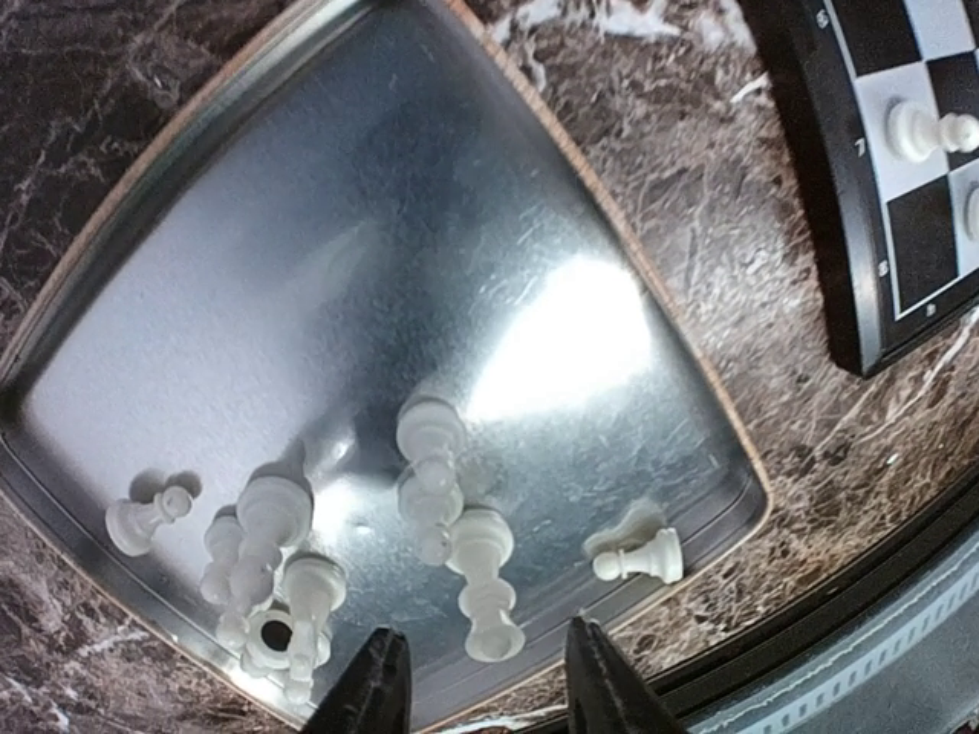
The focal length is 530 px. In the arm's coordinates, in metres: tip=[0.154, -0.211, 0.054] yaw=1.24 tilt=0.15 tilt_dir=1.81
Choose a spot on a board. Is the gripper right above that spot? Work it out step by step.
Board: pixel (895, 248)
Spot straight below the gripper: (470, 549)
Gap right in the picture ≈ 0.112 m
Gap up in the picture ≈ 0.074 m
Picture right, in the arm's axes = (cos(yaw), sin(yaw)) = (cos(1.24), sin(1.24)) = (0.325, 0.946)
Picture up, in the arm's axes = (-sin(yaw), cos(yaw)) = (-0.946, 0.325)
Move = gap right * picture right + gap up * picture up = 0.112 * (0.325, 0.946) + 0.074 * (-0.946, 0.325) = (-0.034, 0.130) m
Goal = tip + move = (0.154, -0.211) + (-0.034, 0.130) = (0.120, -0.081) m
Distance to move = sqrt((-0.034)^2 + 0.130^2) = 0.134 m
Lined up (within 0.02 m)? 0.134 >= 0.02, so no
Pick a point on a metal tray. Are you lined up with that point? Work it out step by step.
Metal tray: pixel (358, 230)
Spot straight below the gripper: (470, 549)
Gap right in the picture ≈ -0.020 m
Gap up in the picture ≈ 0.074 m
Picture right, in the arm's axes = (cos(yaw), sin(yaw)) = (cos(1.24), sin(1.24)) = (0.325, 0.946)
Picture up, in the arm's axes = (-sin(yaw), cos(yaw)) = (-0.946, 0.325)
Move = gap right * picture right + gap up * picture up = -0.020 * (0.325, 0.946) + 0.074 * (-0.946, 0.325) = (-0.077, 0.005) m
Goal = tip + move = (0.154, -0.211) + (-0.077, 0.005) = (0.077, -0.206) m
Distance to move = sqrt((-0.077)^2 + 0.005^2) = 0.077 m
Lined up (within 0.02 m)? 0.077 >= 0.02, so no
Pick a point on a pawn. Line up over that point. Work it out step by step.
Pawn: pixel (130, 520)
Spot straight below the gripper: (470, 549)
Gap right in the picture ≈ -0.087 m
Gap up in the picture ≈ 0.011 m
Picture right, in the arm's axes = (cos(yaw), sin(yaw)) = (cos(1.24), sin(1.24)) = (0.325, 0.946)
Picture up, in the arm's axes = (-sin(yaw), cos(yaw)) = (-0.946, 0.325)
Move = gap right * picture right + gap up * picture up = -0.087 * (0.325, 0.946) + 0.011 * (-0.946, 0.325) = (-0.039, -0.079) m
Goal = tip + move = (0.154, -0.211) + (-0.039, -0.079) = (0.115, -0.290) m
Distance to move = sqrt((-0.039)^2 + (-0.079)^2) = 0.088 m
Already lined up (within 0.02 m)? 0.088 >= 0.02, so no
